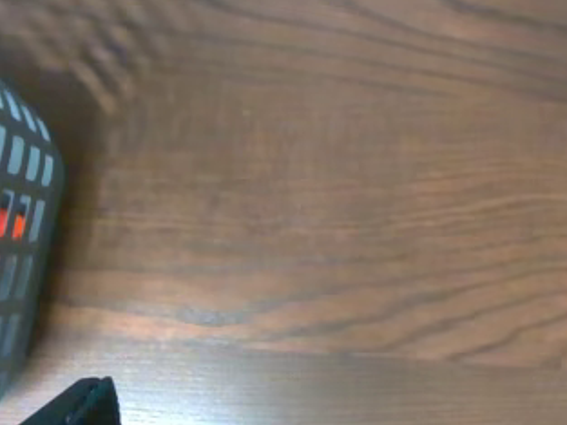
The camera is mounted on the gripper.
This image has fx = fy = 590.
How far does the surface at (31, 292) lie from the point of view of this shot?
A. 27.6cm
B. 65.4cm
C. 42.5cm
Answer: C. 42.5cm
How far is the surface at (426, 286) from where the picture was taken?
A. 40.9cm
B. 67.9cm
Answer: A. 40.9cm
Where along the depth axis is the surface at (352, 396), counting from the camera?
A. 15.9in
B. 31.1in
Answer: A. 15.9in
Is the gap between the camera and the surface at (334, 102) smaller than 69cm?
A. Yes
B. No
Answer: A. Yes
